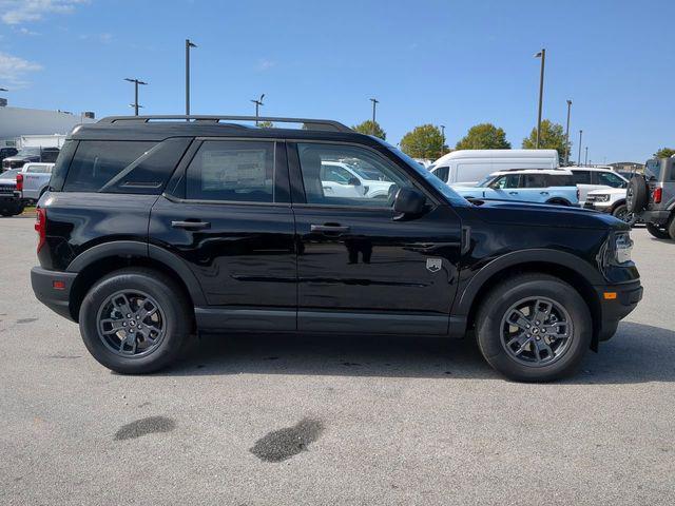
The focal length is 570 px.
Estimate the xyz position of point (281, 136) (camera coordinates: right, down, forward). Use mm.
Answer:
(-433, -895, 4406)

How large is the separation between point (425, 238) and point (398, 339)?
5.08 feet

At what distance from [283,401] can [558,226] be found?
2.33m

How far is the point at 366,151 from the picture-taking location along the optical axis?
4352 millimetres

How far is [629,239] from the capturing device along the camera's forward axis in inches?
177

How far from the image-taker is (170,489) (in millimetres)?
2846

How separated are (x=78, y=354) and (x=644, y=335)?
17.2 feet

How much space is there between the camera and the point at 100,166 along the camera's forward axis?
4449 millimetres

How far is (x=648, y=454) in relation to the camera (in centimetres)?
321

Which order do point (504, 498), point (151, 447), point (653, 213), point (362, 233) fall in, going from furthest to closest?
1. point (653, 213)
2. point (362, 233)
3. point (151, 447)
4. point (504, 498)

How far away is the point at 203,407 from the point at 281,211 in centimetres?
148

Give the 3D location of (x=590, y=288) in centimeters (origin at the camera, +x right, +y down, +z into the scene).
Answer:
(186, 26, 421)

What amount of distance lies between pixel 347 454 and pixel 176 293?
192 centimetres

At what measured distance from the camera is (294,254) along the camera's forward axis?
4.20 meters

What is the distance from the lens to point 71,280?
4.36 m

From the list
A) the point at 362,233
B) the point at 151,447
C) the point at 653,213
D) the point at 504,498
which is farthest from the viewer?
the point at 653,213

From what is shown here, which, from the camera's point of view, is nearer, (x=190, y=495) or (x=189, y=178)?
(x=190, y=495)

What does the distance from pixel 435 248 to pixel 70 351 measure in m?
3.27

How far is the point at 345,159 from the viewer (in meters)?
4.42

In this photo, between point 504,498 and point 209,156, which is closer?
point 504,498

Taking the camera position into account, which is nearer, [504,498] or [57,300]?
[504,498]

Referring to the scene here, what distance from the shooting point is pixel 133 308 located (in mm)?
4449

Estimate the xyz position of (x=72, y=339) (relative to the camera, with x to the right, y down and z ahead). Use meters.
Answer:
(-2.46, 0.81, 5.32)
